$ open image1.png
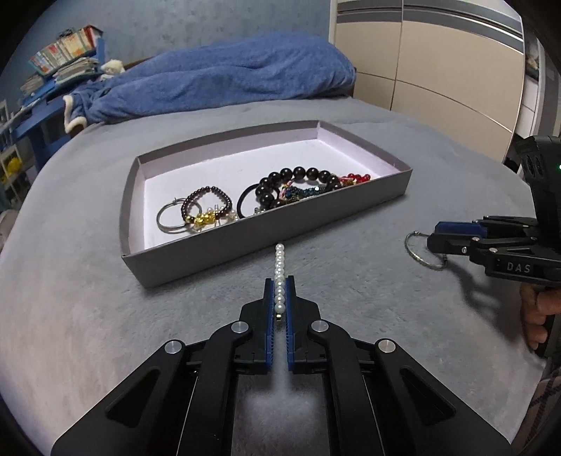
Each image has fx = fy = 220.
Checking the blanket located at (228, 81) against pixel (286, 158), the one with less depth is pixel (286, 158).
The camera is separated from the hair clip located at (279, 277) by 12.7 centimeters.
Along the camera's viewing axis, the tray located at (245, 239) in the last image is 14.6 centimeters out.
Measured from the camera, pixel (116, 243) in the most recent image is 16.2 centimeters away.
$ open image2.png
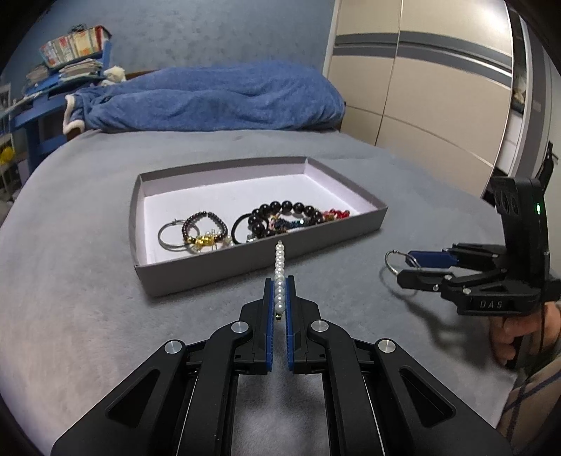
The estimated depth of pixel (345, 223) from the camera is 22.1 centimeters.
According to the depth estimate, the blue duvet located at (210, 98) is 78.7 centimeters from the camera.
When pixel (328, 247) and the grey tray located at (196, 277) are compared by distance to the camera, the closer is the grey tray located at (196, 277).
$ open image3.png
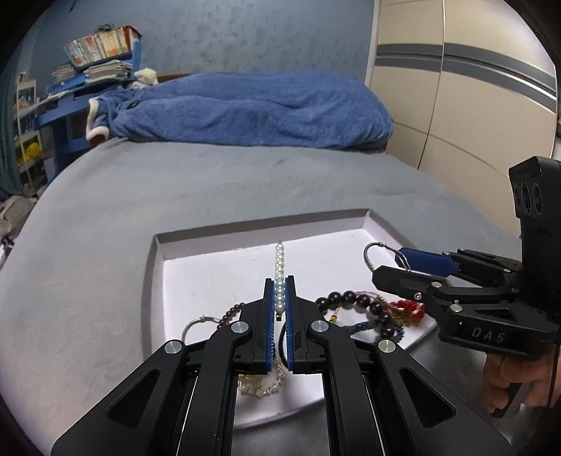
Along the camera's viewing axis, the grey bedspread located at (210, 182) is 41.2 centimeters out.
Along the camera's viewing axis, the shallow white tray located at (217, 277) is 21.3 centimeters out.
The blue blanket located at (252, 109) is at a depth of 77.1 centimeters.
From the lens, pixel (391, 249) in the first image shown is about 16.7 centimeters away.
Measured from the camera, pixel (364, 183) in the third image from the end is 17.5 centimeters away.
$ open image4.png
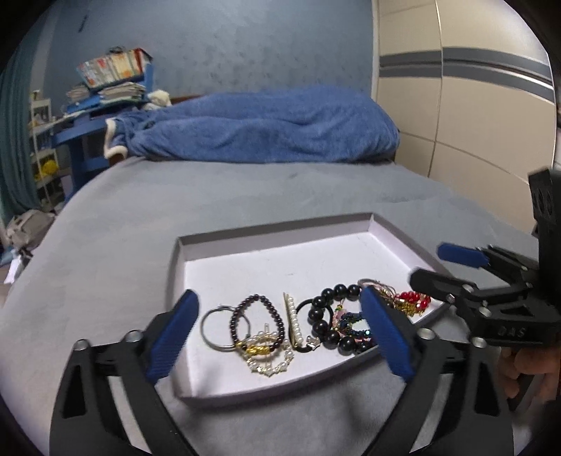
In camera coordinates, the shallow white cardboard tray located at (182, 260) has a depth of 23.9 centimeters.
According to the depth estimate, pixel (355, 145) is 86.6 centimeters from the camera.
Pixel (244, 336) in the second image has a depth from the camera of 7.4 centimeters.
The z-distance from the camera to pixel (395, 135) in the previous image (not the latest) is 145.0 centimeters.
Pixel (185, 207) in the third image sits 32.3 centimeters from the camera.
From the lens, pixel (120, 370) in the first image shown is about 8.3 centimeters away.
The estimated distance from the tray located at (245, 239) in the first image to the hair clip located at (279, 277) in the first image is 3.7 centimeters.
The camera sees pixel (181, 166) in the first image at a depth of 26.3 centimeters.
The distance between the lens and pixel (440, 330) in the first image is 10.7 centimeters.
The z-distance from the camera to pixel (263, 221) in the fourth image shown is 36.8 centimeters.
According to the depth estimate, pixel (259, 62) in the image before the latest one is 126.5 centimeters from the camera.
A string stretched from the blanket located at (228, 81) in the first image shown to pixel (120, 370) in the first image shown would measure 98.4 centimeters.
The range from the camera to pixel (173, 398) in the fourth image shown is 11.2 centimeters.
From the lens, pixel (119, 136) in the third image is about 61.3 centimeters away.
